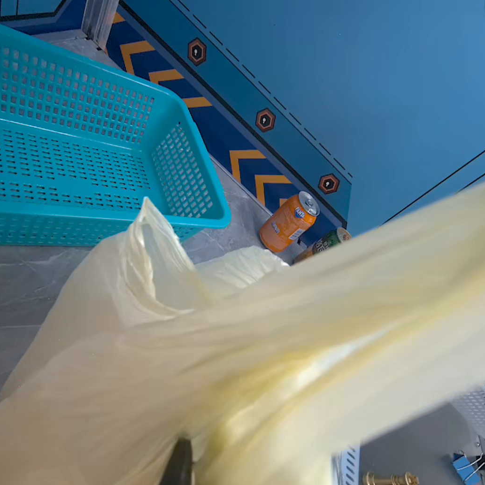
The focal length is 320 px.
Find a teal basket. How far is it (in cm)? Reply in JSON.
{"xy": [34, 142], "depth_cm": 45.8}
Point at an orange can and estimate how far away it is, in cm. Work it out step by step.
Pixel: (294, 218)
Edges: (278, 209), (301, 234)
Size in the image = sqrt((301 - 278)^2 + (234 - 209)^2) = 34 px
Physical size: about 6.4 cm
Distance = focal length * physical size / size in the image = 320 * 6.4 / 34 = 60.2 cm
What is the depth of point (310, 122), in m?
0.683
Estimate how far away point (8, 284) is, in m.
0.346
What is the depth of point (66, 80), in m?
0.443
